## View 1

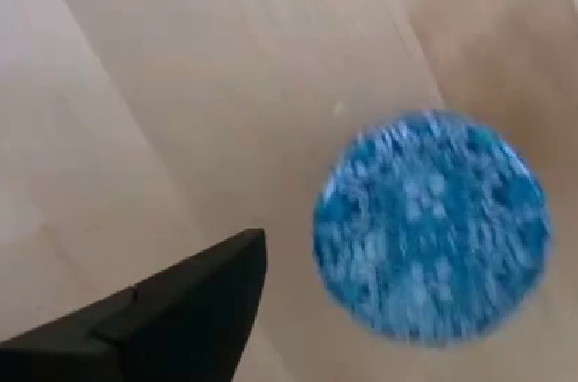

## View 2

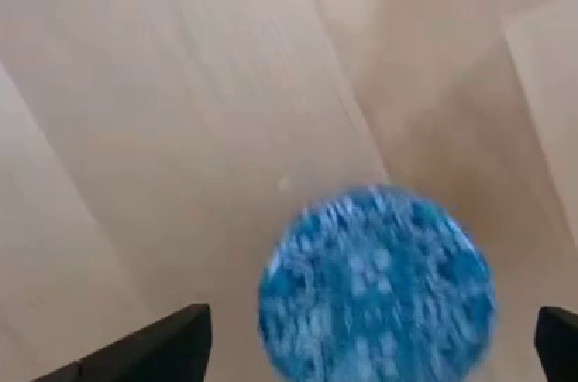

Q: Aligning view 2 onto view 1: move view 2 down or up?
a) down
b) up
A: b) up
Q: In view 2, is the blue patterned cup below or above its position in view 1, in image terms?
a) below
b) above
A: a) below
